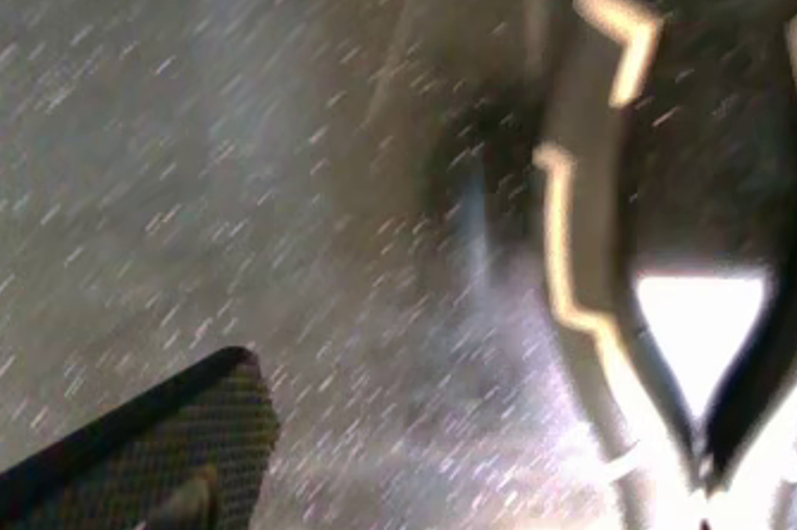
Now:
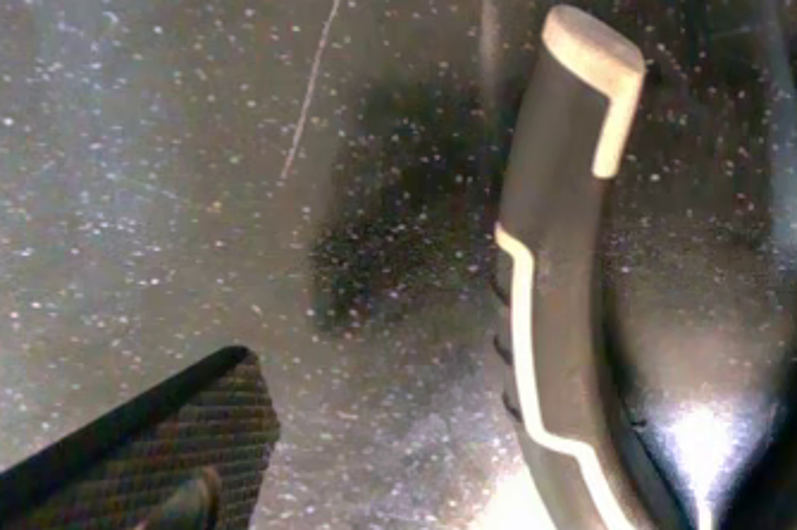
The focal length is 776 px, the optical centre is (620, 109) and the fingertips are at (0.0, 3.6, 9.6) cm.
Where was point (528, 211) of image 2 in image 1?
[563, 133]
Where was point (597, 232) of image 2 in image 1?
[618, 158]
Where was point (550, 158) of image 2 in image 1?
[581, 92]
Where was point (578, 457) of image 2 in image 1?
[596, 331]
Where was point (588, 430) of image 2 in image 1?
[604, 311]
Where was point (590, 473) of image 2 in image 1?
[606, 345]
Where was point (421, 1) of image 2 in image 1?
out of view
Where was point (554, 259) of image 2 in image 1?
[584, 169]
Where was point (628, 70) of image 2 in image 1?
[641, 24]
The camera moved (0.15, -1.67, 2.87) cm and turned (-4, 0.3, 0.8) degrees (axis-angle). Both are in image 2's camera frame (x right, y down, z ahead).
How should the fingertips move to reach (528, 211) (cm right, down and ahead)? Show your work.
In image 1: (563, 133)
Lens distortion: small
With the camera's turn undone = (563, 133) rotated by (4, -0.3, -0.8) degrees = (559, 80)
Shift in y = 80 − 211 = -131 px
Pixels from centre = 80 − 109 = -29 px
Depth = (focal length × move down − pixels from centre × move ahead) ÷ shift = (776 × (-1.67) − (-29) × 2.87) ÷ (-131) = (-1295.92 − (-83.23)) ÷ (-131) = -1212.69 ÷ (-131) = 9.3 cm
Right of the camera = (x − centre x) × depth ÷ focal length = (528 − 620) × 9.3 ÷ 776 = -1.1 cm
Down from the camera = (y − centre y) × depth ÷ focal length = (211 − 109) × 9.3 ÷ 776 = 1.2 cm
Offset = (right, down, depth) − fingertips = (-1.1, 1.2, 9.3) − (0.0, 3.6, 9.6) = (-1.1, -2.4, -0.3) cm
Between the fingers? no
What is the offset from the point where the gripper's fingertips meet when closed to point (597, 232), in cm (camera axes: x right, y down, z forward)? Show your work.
In image 1: (618, 158)
Lens distortion: small
With the camera's turn undone = (618, 158) rotated by (4, -0.3, -0.8) degrees = (614, 104)
Shift in y = 104 − 232 = -128 px
Pixels from centre = 104 − 109 = -5 px
Depth = (focal length × move down − pixels from centre × move ahead) ÷ shift = (776 × (-1.67) − (-5) × 2.87) ÷ (-128) = (-1295.92 − (-14.35)) ÷ (-128) = -1281.57 ÷ (-128) = 10.0 cm
Right of the camera = (x − centre x) × depth ÷ focal length = (597 − 620) × 10.0 ÷ 776 = -0.3 cm
Down from the camera = (y − centre y) × depth ÷ focal length = (232 − 109) × 10.0 ÷ 776 = 1.6 cm
Offset = (right, down, depth) − fingertips = (-0.3, 1.6, 10.0) − (0.0, 3.6, 9.6) = (-0.3, -2.0, 0.4) cm
Between the fingers? maybe
